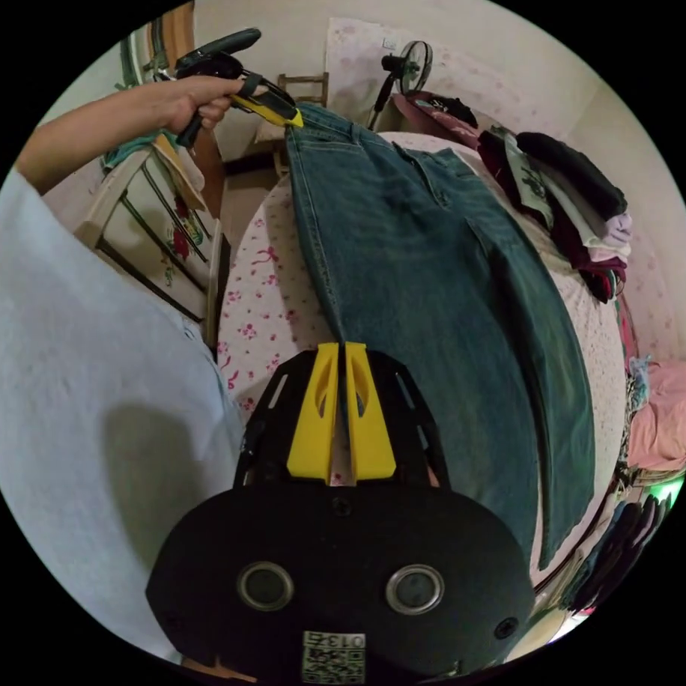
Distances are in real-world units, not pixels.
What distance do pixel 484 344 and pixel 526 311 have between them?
0.327 feet

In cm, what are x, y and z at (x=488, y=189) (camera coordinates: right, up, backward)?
(40.6, 42.6, -40.3)

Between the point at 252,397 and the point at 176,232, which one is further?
the point at 176,232

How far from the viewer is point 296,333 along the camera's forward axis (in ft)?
0.861

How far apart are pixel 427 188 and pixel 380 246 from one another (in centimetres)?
22.4

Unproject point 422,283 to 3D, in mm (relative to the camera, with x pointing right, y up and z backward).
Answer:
(120, 89, -295)

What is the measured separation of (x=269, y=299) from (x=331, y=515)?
0.878 feet

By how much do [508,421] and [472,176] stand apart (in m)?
0.606

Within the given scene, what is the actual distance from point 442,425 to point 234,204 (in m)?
1.996

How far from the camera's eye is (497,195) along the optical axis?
0.429 metres

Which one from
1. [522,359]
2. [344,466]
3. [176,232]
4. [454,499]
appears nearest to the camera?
[454,499]

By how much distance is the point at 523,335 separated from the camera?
272 mm

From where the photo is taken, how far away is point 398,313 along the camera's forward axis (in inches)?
10.87

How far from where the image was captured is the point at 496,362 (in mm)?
280

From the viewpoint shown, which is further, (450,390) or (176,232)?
(176,232)

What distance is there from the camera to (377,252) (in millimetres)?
295

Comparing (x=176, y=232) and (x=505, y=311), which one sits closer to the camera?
(x=505, y=311)

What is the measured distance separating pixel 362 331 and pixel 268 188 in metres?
1.905

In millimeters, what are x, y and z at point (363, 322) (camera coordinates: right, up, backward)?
(26, 26, -266)

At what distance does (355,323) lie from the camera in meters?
0.264

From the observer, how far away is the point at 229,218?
4.417ft

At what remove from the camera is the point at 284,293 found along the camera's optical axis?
0.903ft

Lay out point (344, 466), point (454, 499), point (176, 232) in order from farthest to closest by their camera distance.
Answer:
point (176, 232)
point (344, 466)
point (454, 499)
